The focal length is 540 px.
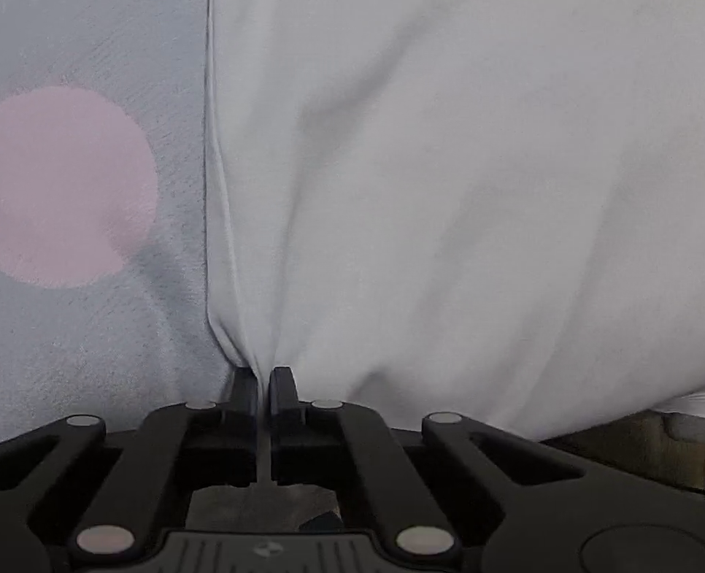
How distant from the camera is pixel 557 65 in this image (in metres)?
0.218

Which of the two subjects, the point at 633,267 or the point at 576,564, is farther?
the point at 633,267

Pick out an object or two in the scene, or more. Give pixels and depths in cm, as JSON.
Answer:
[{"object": "white garment", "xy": [483, 93], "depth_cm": 20.3}]

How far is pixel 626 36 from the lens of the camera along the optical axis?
0.236 metres

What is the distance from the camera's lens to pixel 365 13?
0.627 feet

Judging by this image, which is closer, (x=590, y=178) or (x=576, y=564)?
(x=576, y=564)

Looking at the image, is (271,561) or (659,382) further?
(659,382)

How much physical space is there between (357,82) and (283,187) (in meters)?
0.051

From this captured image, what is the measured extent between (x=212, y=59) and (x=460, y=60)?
0.320 ft

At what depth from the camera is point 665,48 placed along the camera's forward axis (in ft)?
0.806

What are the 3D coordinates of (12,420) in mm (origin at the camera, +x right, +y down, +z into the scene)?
(-111, 47, 151)

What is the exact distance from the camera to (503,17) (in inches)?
8.29

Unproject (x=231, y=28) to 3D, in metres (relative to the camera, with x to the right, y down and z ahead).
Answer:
(-0.041, -0.092, 0.175)

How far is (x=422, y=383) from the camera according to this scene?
187mm

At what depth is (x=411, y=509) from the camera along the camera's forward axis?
0.234 feet

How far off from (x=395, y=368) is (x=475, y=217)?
61 mm

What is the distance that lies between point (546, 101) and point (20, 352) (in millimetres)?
225

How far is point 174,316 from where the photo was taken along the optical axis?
168mm
